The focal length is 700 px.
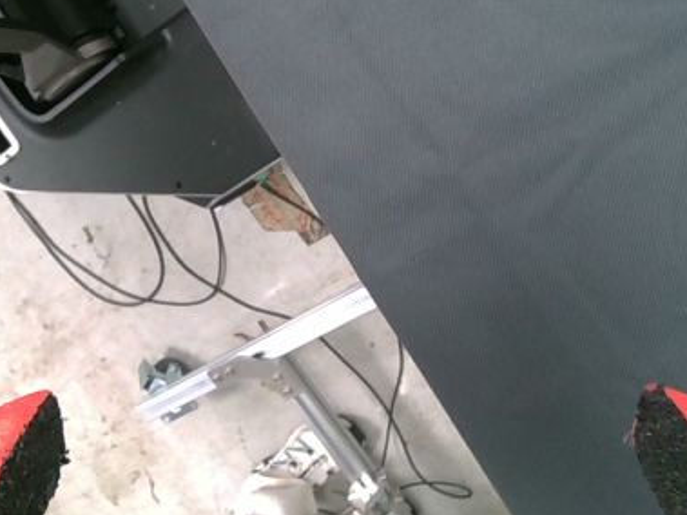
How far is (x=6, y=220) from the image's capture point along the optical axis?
150.3 cm

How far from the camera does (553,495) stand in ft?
0.91

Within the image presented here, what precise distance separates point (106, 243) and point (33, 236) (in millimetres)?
189

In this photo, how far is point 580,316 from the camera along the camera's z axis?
0.812ft

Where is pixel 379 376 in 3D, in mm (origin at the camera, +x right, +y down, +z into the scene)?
(69, 234, 1399)

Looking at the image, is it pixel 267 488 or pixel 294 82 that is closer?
pixel 294 82

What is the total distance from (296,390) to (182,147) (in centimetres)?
57.4

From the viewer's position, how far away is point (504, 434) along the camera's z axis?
0.891 feet

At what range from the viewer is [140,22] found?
894 mm

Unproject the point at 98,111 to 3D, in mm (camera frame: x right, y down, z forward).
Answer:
(-331, -197, 919)

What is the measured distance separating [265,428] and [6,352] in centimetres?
69.0

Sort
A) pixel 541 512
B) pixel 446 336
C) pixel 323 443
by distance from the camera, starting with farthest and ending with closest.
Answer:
pixel 323 443, pixel 541 512, pixel 446 336

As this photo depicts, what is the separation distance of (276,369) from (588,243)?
107.9 centimetres

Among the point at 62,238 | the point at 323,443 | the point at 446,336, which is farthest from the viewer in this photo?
the point at 62,238

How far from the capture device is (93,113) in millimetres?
920

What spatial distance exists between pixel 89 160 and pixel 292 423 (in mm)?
778

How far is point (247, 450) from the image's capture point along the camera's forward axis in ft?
5.15

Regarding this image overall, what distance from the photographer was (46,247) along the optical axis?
150.4cm

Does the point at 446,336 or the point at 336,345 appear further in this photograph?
the point at 336,345

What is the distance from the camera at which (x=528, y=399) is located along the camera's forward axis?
0.865 ft

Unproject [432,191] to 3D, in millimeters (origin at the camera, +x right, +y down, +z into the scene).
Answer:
(30, -23, 242)

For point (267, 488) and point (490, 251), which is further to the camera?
point (267, 488)
